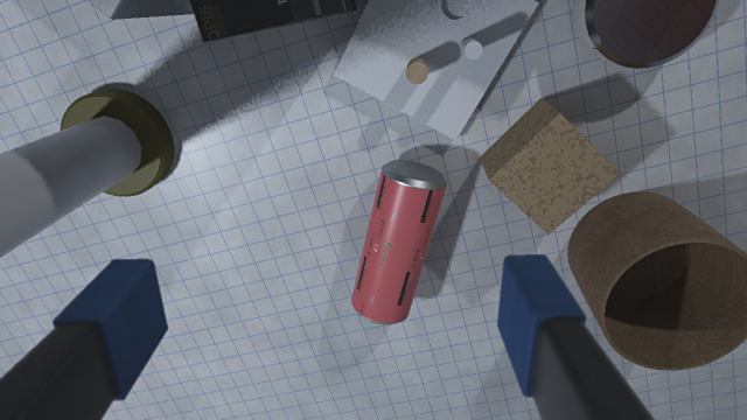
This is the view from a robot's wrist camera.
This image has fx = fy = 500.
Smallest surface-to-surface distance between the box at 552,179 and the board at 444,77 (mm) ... 27 mm
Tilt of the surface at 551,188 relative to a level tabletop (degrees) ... 0°
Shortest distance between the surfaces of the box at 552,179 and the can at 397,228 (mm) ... 31 mm
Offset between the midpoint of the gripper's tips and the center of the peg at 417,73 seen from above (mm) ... 20 mm
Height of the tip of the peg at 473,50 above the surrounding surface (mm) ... 41 mm
